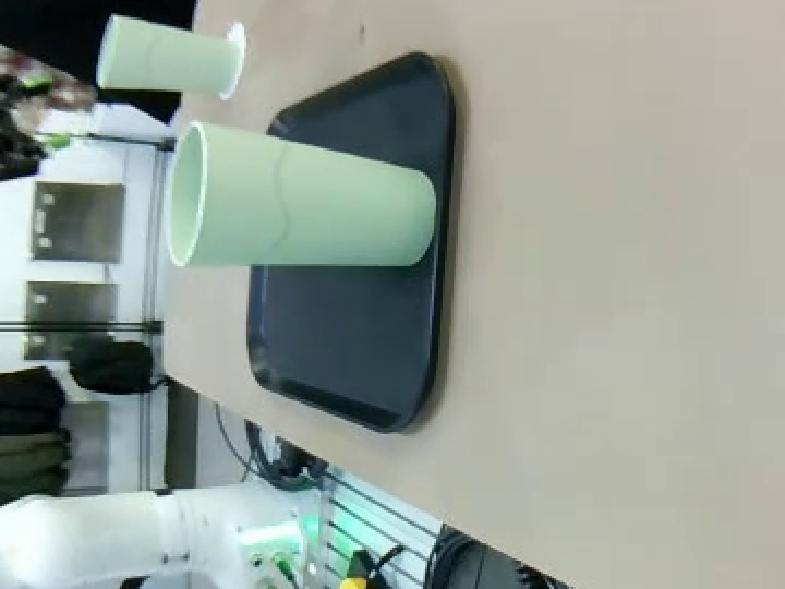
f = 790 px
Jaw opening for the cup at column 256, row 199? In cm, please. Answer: Around 7.3 cm.
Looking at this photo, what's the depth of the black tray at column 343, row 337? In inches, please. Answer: Around 24.2 in.
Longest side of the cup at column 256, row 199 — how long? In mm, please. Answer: Around 173 mm.
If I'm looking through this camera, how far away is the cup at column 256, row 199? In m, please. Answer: Around 0.421 m.
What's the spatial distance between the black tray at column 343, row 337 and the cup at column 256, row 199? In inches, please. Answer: Around 8.0 in.
